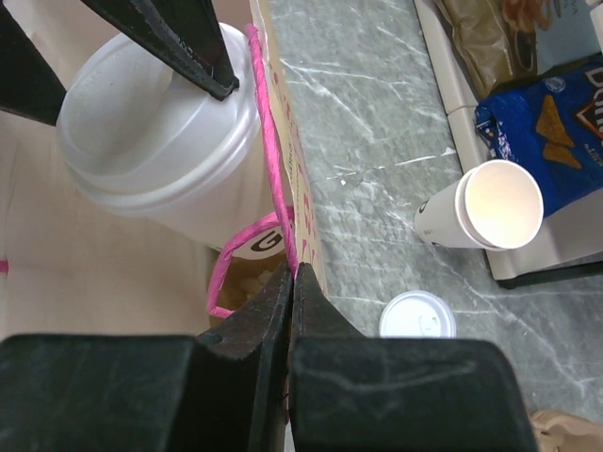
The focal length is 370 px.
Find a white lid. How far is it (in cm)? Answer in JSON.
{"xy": [415, 314], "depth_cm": 44.3}
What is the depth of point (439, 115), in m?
0.506
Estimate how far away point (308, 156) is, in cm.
45.4
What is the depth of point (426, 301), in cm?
44.9
